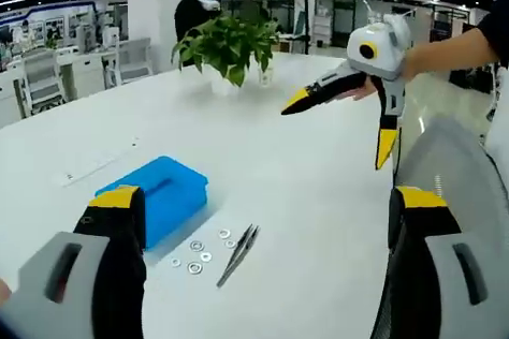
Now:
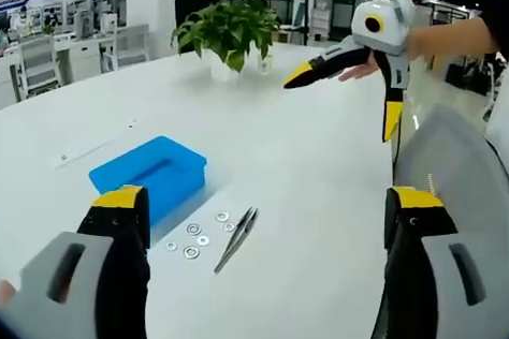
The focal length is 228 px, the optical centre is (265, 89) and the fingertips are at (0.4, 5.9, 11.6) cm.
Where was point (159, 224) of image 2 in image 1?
[163, 241]
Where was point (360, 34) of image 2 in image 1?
[355, 60]
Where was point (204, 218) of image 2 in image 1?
[206, 235]
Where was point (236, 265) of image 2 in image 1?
[238, 279]
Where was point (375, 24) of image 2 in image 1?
[369, 51]
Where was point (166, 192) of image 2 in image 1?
[170, 211]
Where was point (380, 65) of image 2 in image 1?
[377, 88]
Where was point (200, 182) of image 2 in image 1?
[202, 201]
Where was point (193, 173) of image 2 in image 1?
[195, 192]
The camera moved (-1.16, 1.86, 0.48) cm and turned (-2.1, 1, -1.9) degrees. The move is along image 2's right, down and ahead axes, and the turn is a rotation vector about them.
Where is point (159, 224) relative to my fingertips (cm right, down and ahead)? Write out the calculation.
In image 1: (163, 241)
Lens distortion: too large to triangulate
Estimated depth: about 25.3 cm
Right of the camera: about -14.9 cm
Down from the camera: about 19.0 cm
From the fingertips = (right, down, depth) - fingertips = (-14.9, 19.0, 25.3) - (0.4, 5.9, 11.6) = (-15.3, 13.1, 13.7) cm
If I closed now, would that point be between the fingertips? no
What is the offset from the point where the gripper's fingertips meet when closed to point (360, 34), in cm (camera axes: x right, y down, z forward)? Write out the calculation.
In image 1: (355, 60)
Lens distortion: too large to triangulate
Estimated depth: about 29.1 cm
Right of the camera: about 13.1 cm
Down from the camera: about -7.6 cm
From the fingertips = (right, down, depth) - fingertips = (13.1, -7.6, 29.1) - (0.4, 5.9, 11.6) = (12.7, -13.5, 17.5) cm
If I closed now, would that point be between the fingertips? no
